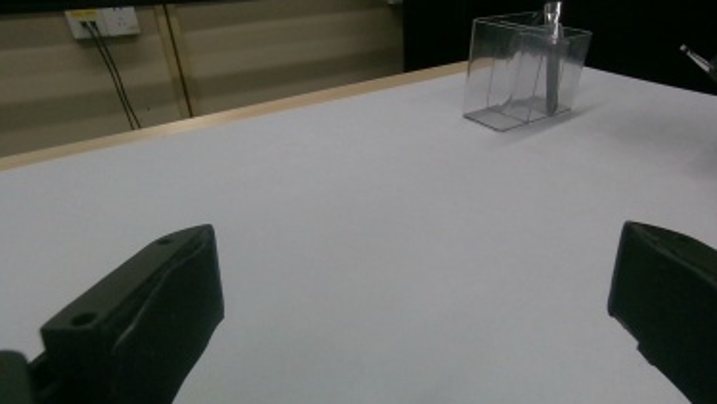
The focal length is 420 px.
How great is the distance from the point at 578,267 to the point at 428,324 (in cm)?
10.5

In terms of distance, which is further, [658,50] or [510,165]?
[658,50]

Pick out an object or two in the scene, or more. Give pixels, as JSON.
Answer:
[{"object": "clear box", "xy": [526, 71]}]

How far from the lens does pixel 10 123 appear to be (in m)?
1.190

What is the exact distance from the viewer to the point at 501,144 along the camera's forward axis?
0.392 metres

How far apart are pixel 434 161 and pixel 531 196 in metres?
0.088

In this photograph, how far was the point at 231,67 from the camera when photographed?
4.995ft

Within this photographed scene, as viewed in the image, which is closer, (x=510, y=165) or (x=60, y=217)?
(x=60, y=217)

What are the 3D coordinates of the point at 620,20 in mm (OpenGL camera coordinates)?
(543, 378, -844)

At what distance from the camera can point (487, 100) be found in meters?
0.425

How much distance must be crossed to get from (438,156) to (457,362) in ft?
0.717

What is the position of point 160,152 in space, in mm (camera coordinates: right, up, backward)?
(-179, 45, -381)

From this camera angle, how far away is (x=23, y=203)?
307 millimetres

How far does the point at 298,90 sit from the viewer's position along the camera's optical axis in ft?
5.714

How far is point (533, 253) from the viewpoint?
0.833 feet

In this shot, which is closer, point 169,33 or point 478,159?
point 478,159

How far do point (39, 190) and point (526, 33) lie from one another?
42.3cm

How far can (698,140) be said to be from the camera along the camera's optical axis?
0.397 meters
